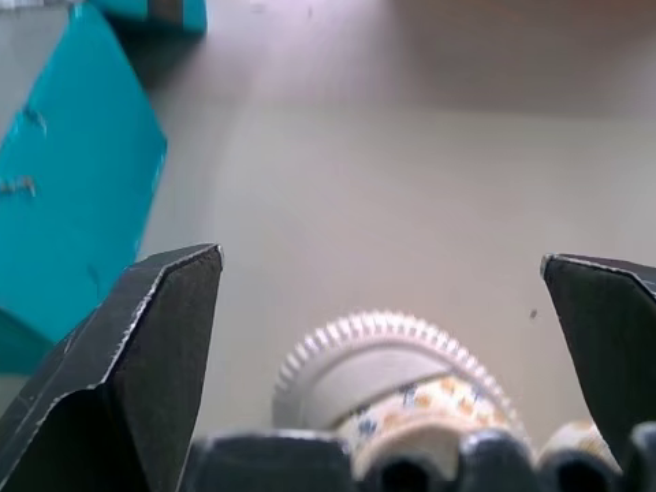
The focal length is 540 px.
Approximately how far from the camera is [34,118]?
18.3 cm

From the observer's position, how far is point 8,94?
19.0 centimetres

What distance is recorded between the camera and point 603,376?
8.2 cm

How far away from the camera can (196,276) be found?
8.7 cm

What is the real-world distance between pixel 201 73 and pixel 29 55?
11.3 cm

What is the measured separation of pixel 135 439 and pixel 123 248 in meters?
0.182

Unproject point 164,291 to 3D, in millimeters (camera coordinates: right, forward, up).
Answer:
(-22, 74, -6)

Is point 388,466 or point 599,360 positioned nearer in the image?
point 388,466

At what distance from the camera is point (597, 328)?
84mm

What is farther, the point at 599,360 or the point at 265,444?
the point at 599,360

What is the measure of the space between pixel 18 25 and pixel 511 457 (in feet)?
0.780

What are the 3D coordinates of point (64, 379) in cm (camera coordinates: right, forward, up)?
(-2.8, 5.9, -1.4)

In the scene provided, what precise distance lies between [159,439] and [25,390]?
0.054ft

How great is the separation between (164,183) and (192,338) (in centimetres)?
19.1

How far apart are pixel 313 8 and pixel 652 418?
0.314 meters

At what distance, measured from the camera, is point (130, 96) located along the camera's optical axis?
0.242 m

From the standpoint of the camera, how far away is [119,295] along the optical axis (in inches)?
2.84

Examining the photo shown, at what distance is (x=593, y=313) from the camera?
8.5 cm

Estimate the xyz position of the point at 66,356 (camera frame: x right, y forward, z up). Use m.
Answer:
(-0.030, 0.063, -0.013)

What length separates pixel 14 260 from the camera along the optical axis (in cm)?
16.9
